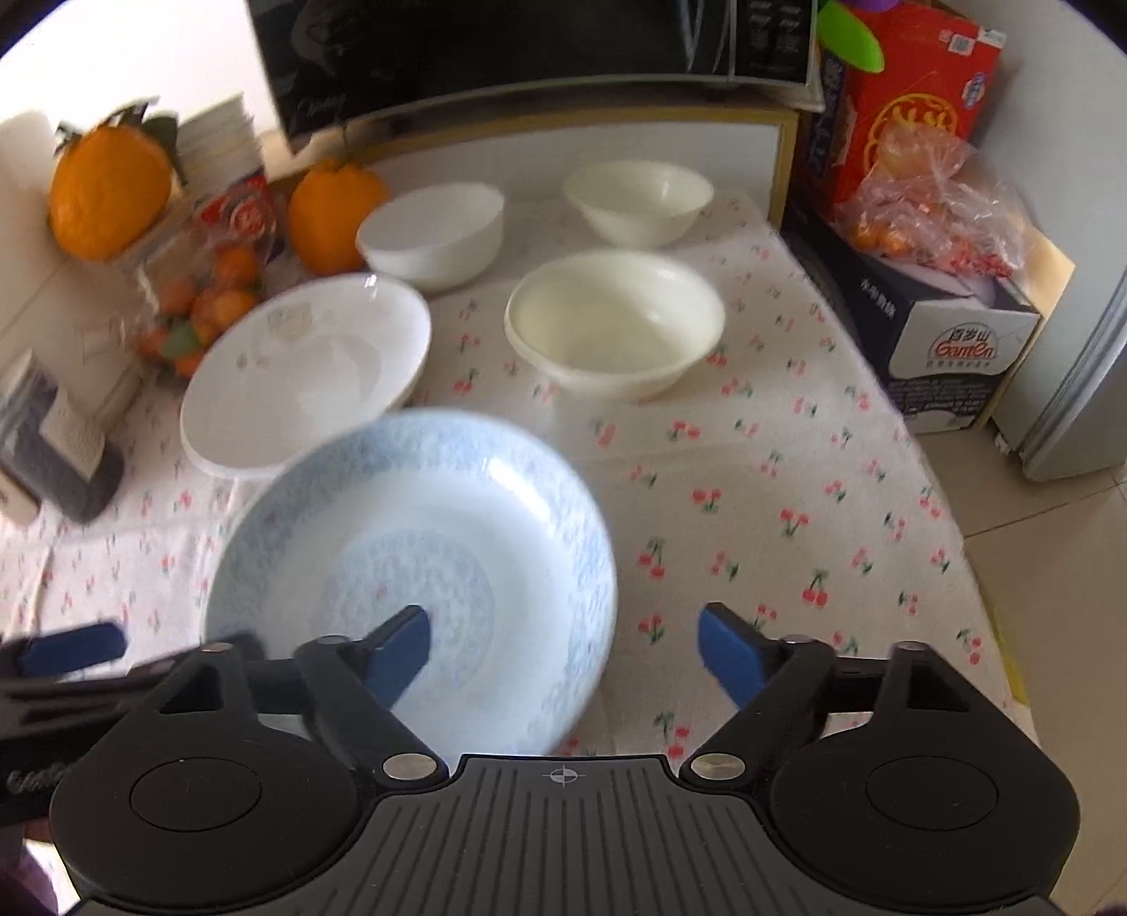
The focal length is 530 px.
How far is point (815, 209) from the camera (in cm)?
58.3
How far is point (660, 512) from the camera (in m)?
0.241
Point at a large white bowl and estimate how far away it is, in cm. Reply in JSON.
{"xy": [612, 325], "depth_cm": 31.3}
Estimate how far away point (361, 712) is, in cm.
6.7
